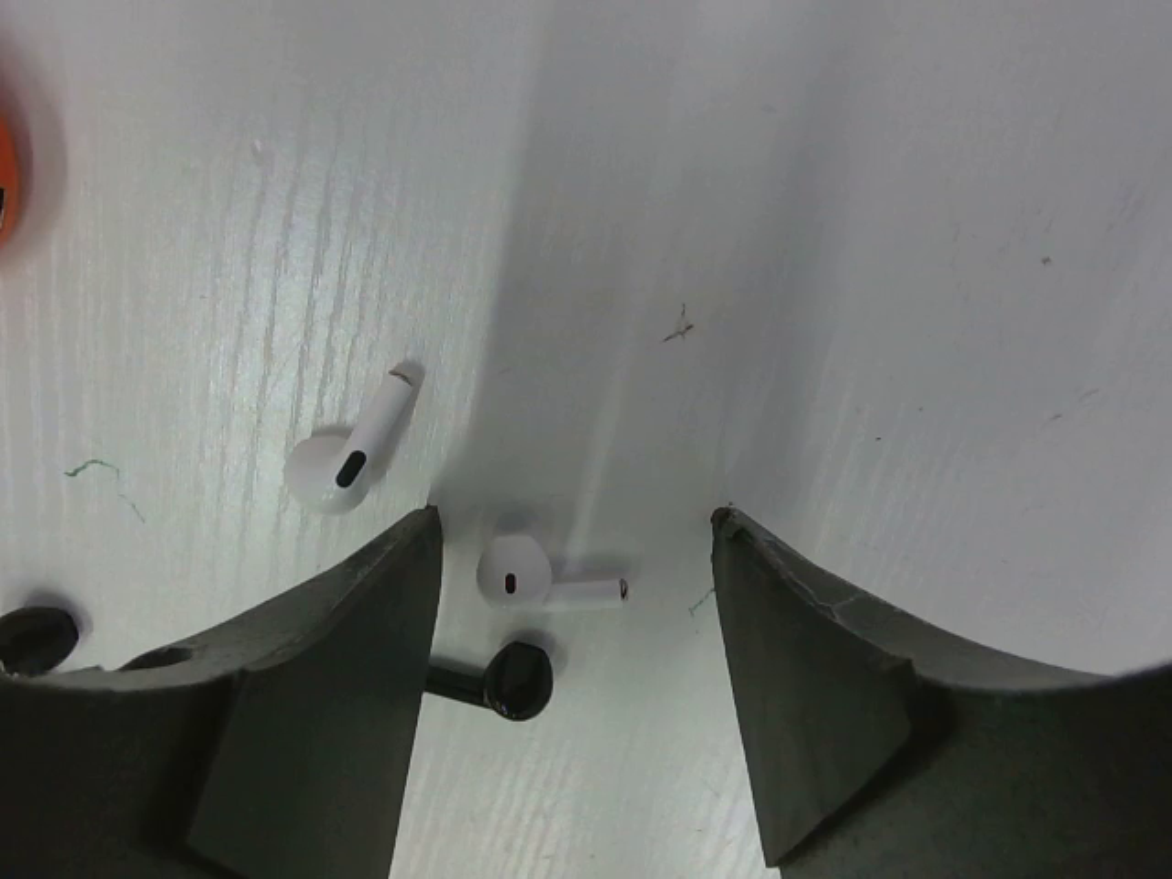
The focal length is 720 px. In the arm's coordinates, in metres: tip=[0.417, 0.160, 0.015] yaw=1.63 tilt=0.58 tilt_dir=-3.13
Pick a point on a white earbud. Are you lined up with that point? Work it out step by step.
White earbud: pixel (531, 579)
Where the gripper would land: (576, 517)
Gap right in the picture ≈ -0.010 m
Gap up in the picture ≈ -0.010 m
Picture right, in the arm's axes = (cos(yaw), sin(yaw)) = (cos(1.63), sin(1.63)) = (-0.059, 0.998)
Picture up, in the arm's axes = (-sin(yaw), cos(yaw)) = (-0.998, -0.059)
Move = gap right × picture right + gap up × picture up = -0.010 × (-0.059, 0.998) + (-0.010) × (-0.998, -0.059) = (0.011, -0.009) m
New position = tip + move = (0.417, 0.160) + (0.011, -0.009) = (0.428, 0.151) m
Length of the move = √(0.011² + (-0.009)²) = 0.014 m
Lined up (within 0.02 m)? 0.014 < 0.02, so yes
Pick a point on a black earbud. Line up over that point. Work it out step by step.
Black earbud: pixel (504, 682)
Where the gripper would land: (576, 517)
Gap right in the picture ≈ -0.016 m
Gap up in the picture ≈ -0.036 m
Picture right, in the arm's axes = (cos(yaw), sin(yaw)) = (cos(1.63), sin(1.63)) = (-0.059, 0.998)
Picture up, in the arm's axes = (-sin(yaw), cos(yaw)) = (-0.998, -0.059)
Move = gap right × picture right + gap up × picture up = -0.016 × (-0.059, 0.998) + (-0.036) × (-0.998, -0.059) = (0.037, -0.014) m
New position = tip + move = (0.417, 0.160) + (0.037, -0.014) = (0.454, 0.146) m
Length of the move = √(0.037² + (-0.014)²) = 0.040 m
Lined up to begin with (within 0.02 m)? 0.040 ≥ 0.02, so no
